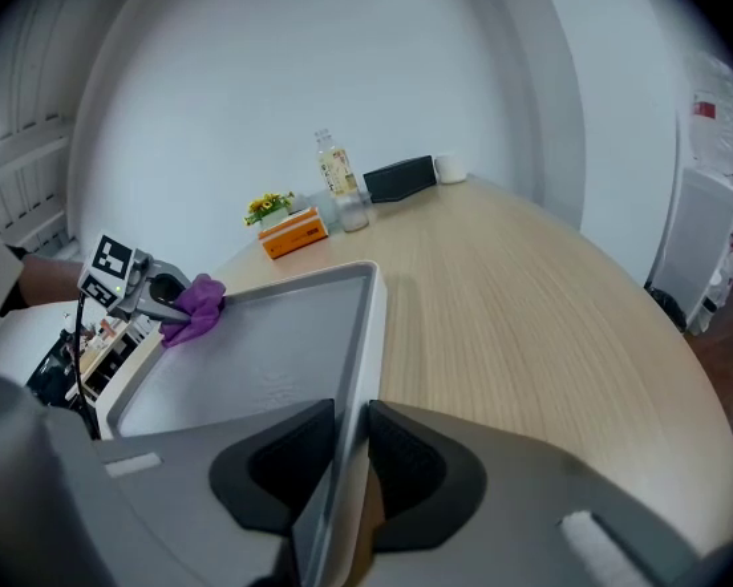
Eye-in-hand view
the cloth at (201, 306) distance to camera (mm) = 254
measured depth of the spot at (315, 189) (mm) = 769
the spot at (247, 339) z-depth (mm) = 181
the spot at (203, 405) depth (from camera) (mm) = 130
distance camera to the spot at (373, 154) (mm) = 663
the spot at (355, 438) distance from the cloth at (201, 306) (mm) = 302
